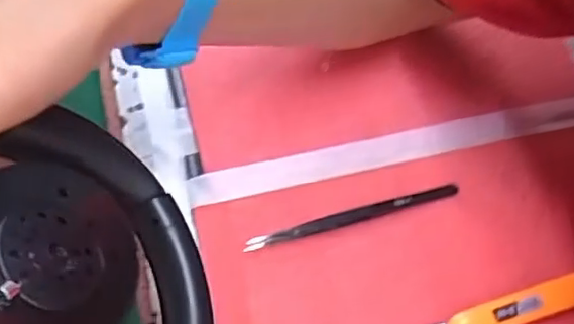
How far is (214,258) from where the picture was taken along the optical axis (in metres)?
0.368

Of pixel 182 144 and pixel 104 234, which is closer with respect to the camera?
pixel 104 234

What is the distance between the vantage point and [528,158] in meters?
0.417

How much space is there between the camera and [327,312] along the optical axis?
1.178ft

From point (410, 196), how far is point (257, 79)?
125 mm

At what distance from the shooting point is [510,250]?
0.389 m

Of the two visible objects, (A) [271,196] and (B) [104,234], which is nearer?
(B) [104,234]

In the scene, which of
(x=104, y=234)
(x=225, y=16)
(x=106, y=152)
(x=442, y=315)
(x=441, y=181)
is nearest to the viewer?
(x=104, y=234)

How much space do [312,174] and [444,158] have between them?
85mm

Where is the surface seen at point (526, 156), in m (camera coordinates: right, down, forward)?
(0.152, -0.003, 0.417)

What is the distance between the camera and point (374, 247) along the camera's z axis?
1.238 ft

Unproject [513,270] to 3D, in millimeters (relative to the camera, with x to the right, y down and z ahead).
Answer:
(134, 64, 384)

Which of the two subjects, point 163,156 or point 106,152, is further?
point 163,156

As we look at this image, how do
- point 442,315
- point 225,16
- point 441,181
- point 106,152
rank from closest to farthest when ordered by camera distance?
point 106,152 → point 225,16 → point 442,315 → point 441,181

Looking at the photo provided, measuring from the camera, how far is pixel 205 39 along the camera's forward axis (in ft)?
1.060

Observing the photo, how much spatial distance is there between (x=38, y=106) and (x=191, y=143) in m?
0.184

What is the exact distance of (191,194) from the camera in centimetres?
39.1

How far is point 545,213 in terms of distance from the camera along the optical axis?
1.337 feet

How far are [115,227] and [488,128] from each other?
0.266 m

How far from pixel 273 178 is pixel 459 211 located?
4.53 inches

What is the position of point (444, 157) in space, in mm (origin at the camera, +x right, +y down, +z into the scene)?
(99, -2, 409)

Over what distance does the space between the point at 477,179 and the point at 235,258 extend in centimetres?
16.0

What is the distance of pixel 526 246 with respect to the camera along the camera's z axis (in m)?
0.393
